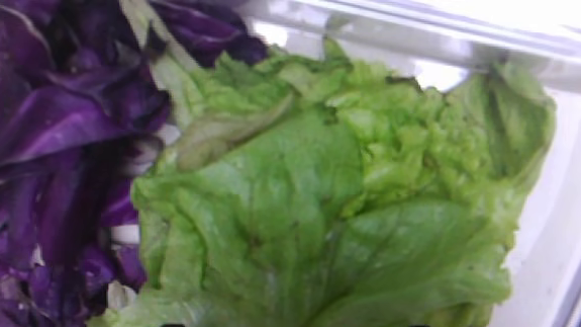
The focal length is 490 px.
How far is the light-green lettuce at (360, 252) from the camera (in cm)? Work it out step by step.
Physical span ≈ 9.2 cm
Opposite edges: (140, 214), (509, 278)
Apparent span = √((509 - 140)² + (278 - 214)²) = 375 px
Distance from the camera = focal length · physical span / apparent span = 490 · 9.2 / 375 = 12.0 cm
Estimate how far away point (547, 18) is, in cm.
12.7
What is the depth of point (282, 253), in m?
0.12
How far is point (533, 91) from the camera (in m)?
0.11
